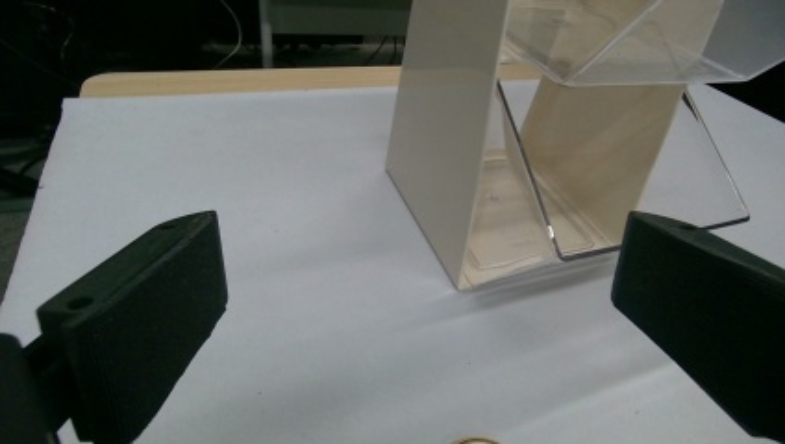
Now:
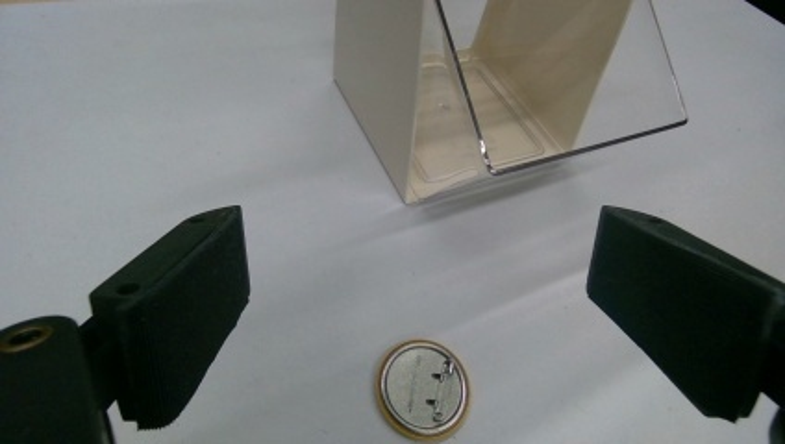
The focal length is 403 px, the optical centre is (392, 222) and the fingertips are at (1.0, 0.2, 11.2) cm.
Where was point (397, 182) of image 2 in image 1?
[449, 268]
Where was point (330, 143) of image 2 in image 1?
[381, 227]
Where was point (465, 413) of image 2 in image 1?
out of view
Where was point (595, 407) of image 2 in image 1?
out of view
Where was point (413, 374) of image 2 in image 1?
out of view
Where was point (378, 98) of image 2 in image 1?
[435, 186]
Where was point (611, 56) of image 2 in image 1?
[659, 156]
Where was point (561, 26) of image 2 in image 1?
[606, 129]
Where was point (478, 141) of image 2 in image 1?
[545, 227]
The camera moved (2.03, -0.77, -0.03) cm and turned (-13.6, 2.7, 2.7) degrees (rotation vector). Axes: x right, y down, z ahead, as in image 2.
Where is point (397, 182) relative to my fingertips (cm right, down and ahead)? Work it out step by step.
Match in image 1: (449, 268)
Lens distortion: small
Corrected for the turn = (449, 268) rotated by (13.6, -2.7, -2.7) degrees = (430, 170)
Shift in x = 430 - 397 = 33 px
Pixels from centre = 430 - 392 = 38 px
Depth = (focal length · move right - pixels from centre · move ahead) / shift = (403 · 2.03 - 38 · (-0.03)) / 33 = (818.09 - (-1.14)) / 33 = 819.23 / 33 = 24.8 cm
Right of the camera = (x - centre x) · depth / focal length = (397 - 392) · 24.8 / 403 = 0.3 cm
Down from the camera = (y - centre y) · depth / focal length = (182 - 222) · 24.8 / 403 = -2.5 cm
From the fingertips = (right, down, depth) - fingertips = (0.3, -2.5, 24.8) - (1.0, 0.2, 11.2) = (-0.7, -2.7, 13.6) cm
Between the fingers? no
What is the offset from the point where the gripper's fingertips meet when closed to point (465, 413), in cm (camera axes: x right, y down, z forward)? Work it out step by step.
Match in image 1: out of view, so can't triangulate
Estimated depth ≈ 18.5 cm
Right of the camera = (x - centre x) · depth / focal length = (465 - 392) · 18.5 / 403 = 3.4 cm
Down from the camera = (y - centre y) · depth / focal length = (413 - 222) · 18.5 / 403 = 8.8 cm
From the fingertips = (right, down, depth) - fingertips = (3.4, 8.8, 18.5) - (1.0, 0.2, 11.2) = (2.4, 8.6, 7.3) cm
Between the fingers? no
